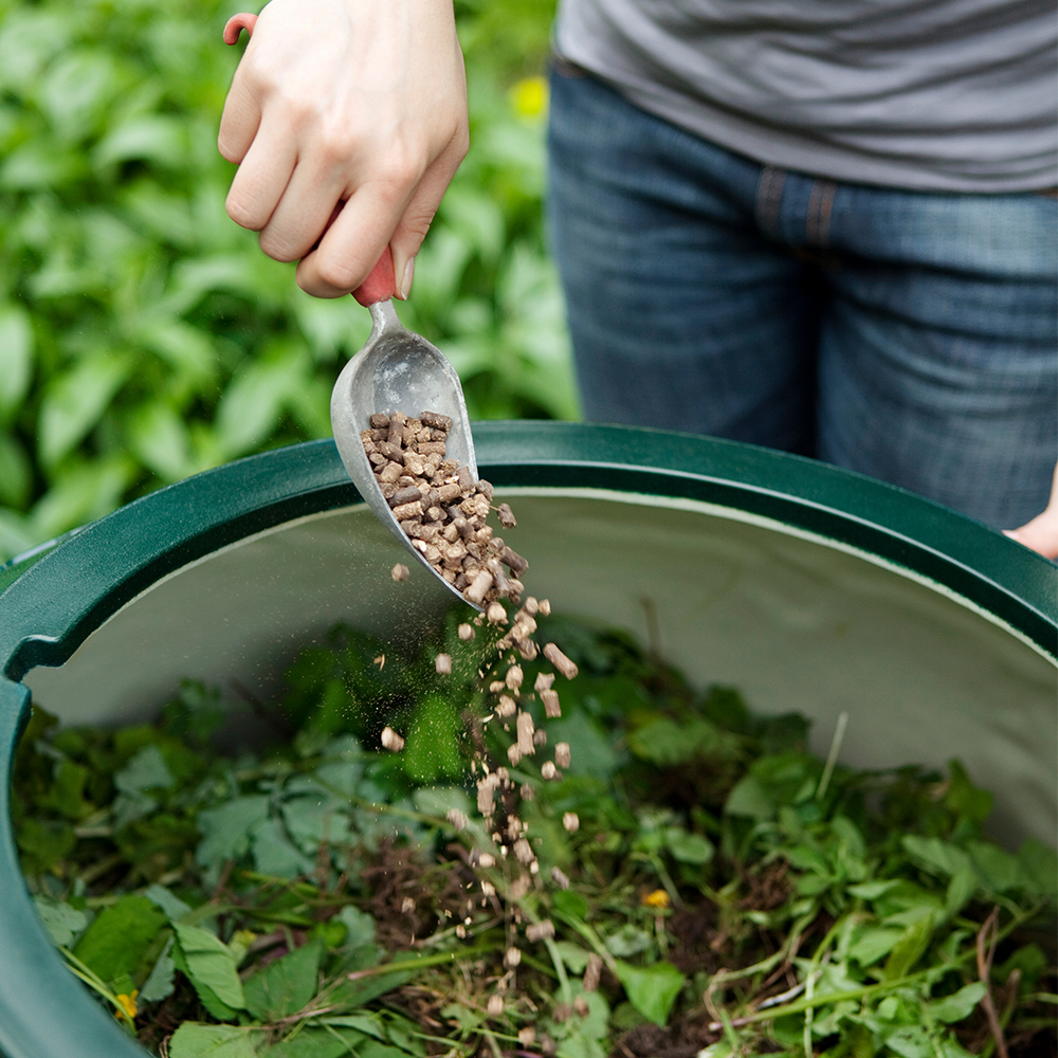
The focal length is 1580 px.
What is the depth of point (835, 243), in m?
0.939
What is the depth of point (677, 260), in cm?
101.2
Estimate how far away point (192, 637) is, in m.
0.819
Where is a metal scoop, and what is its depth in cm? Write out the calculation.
Pixel: (395, 389)
Edge pixels: (382, 256), (449, 589)
Apparent size = √((449 - 382)² + (589 - 256)²) = 340 px
Physical size ≈ 17.0 cm
Depth = focal length × physical size / apparent size = 1580 × 17.0 / 340 = 79.0 cm
